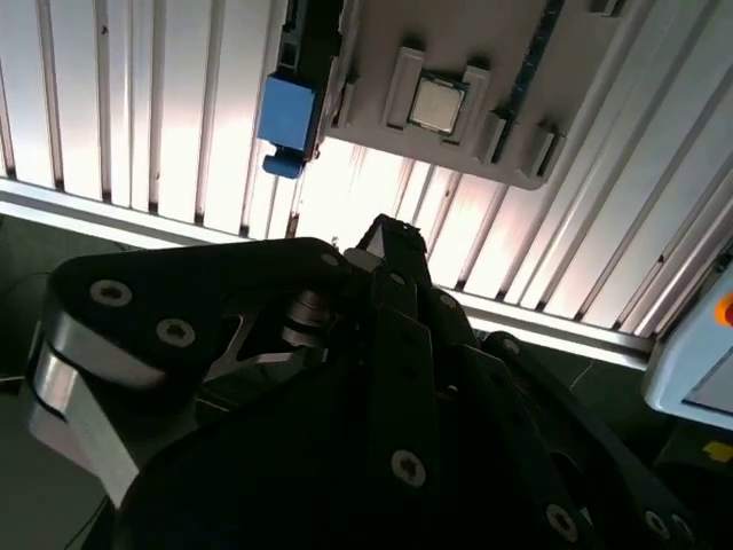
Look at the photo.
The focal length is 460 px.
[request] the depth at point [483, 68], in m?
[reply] Point [483, 68] sits about 0.314 m away.
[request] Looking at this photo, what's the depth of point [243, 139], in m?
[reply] Maybe 0.355 m.
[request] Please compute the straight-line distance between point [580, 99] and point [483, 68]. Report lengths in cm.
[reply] Close to 7.4 cm.
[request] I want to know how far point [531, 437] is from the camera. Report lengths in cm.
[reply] Roughly 8.1 cm from the viewpoint.
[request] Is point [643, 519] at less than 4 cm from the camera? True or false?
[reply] False
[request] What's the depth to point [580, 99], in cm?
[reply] 32.3 cm, roughly.
